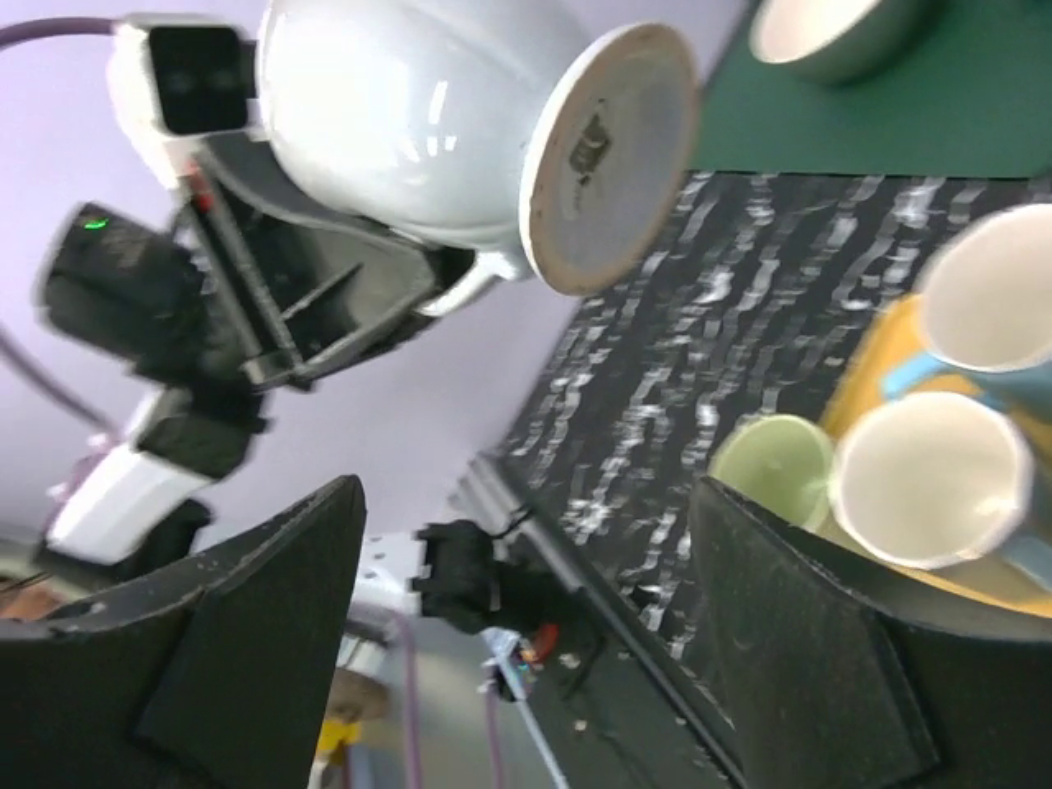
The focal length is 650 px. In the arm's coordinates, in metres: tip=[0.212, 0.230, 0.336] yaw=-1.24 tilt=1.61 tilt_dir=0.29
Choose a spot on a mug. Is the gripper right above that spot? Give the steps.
Mug: pixel (937, 484)
Going straight down, the gripper lands: right of the image
Error right in the image ≈ 0.023 m (measured in the arm's xy plane; from this camera angle, the point appears left of the landing spot)
Error up in the image ≈ 0.079 m
Image right, in the arm's axes = (cos(yaw), sin(yaw)) = (cos(-1.24), sin(-1.24)) = (0.325, -0.946)
Image up, in the arm's axes = (-sin(yaw), cos(yaw)) = (0.946, 0.325)
Move = error right × image right + error up × image up = 0.023 × (0.325, -0.946) + 0.079 × (0.946, 0.325) = (0.082, 0.004) m
Goal = tip + move = (0.212, 0.230) + (0.082, 0.004) = (0.294, 0.234) m
Distance to move = √(0.082² + 0.004²) = 0.082 m
Lined up (within 0.02 m)? 0.082 ≥ 0.02, so no
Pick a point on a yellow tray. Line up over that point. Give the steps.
Yellow tray: pixel (992, 582)
Going straight down, the gripper lands: right of the image
Error right in the image ≈ 0.017 m (measured in the arm's xy plane; from this camera angle, the point appears left of the landing spot)
Error up in the image ≈ 0.043 m
Image right, in the arm's axes = (cos(yaw), sin(yaw)) = (cos(-1.24), sin(-1.24)) = (0.325, -0.946)
Image up, in the arm's axes = (-sin(yaw), cos(yaw)) = (0.946, 0.325)
Move = error right × image right + error up × image up = 0.017 × (0.325, -0.946) + 0.043 × (0.946, 0.325) = (0.046, -0.002) m
Goal = tip + move = (0.212, 0.230) + (0.046, -0.002) = (0.258, 0.228) m
Distance to move = √(0.046² + (-0.002)²) = 0.046 m
Lined up to begin with (within 0.02 m)? 0.046 ≥ 0.02, so no
